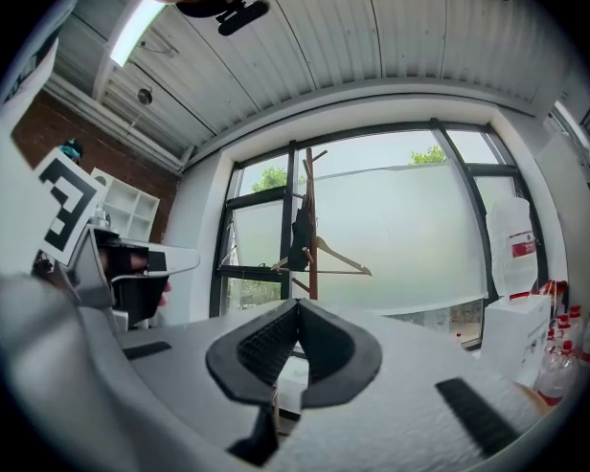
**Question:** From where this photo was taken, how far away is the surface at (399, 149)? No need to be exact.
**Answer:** It's about 1.1 meters away.

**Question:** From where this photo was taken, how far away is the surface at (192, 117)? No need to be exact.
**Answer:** It's about 1.3 meters away.

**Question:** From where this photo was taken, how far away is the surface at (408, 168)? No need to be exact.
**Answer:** It's about 1.0 meters away.

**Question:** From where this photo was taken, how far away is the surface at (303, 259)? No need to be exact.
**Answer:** It's about 0.5 meters away.

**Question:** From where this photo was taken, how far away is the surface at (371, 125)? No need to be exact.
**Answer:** It's about 1.2 meters away.

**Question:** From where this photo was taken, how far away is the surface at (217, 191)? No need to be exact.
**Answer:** It's about 1.6 meters away.

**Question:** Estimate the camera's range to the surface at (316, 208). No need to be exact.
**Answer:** About 1.3 meters.

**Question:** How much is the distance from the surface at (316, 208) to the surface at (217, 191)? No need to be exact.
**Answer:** Around 1.2 meters, point to point.

